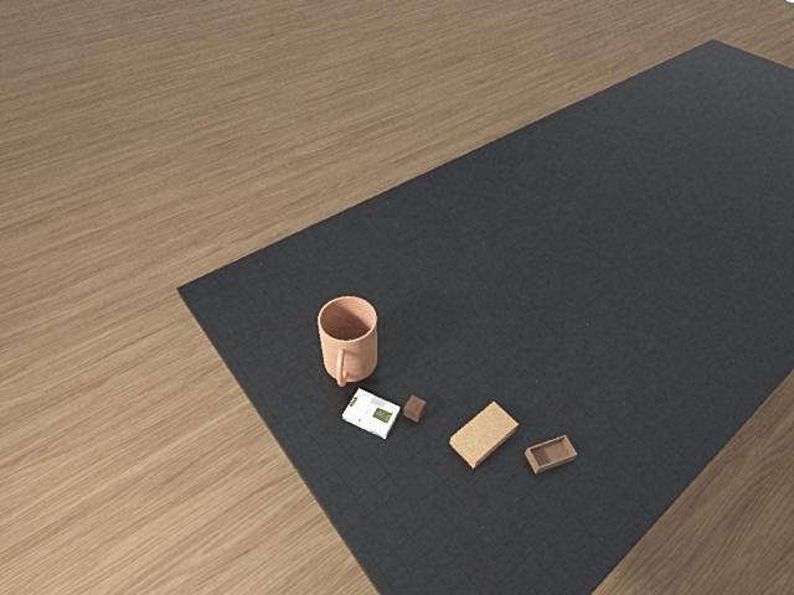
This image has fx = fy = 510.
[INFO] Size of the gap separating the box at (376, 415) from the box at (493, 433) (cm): 9.2
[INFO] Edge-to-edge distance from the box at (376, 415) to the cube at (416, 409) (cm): 0.8
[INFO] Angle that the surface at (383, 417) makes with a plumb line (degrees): 90
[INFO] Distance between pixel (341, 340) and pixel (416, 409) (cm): 19.5
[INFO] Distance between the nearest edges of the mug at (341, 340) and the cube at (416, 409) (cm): 8.7
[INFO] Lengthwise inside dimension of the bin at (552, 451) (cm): 6.1
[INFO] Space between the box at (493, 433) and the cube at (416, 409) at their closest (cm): 6.0
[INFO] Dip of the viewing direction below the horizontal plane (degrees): 49
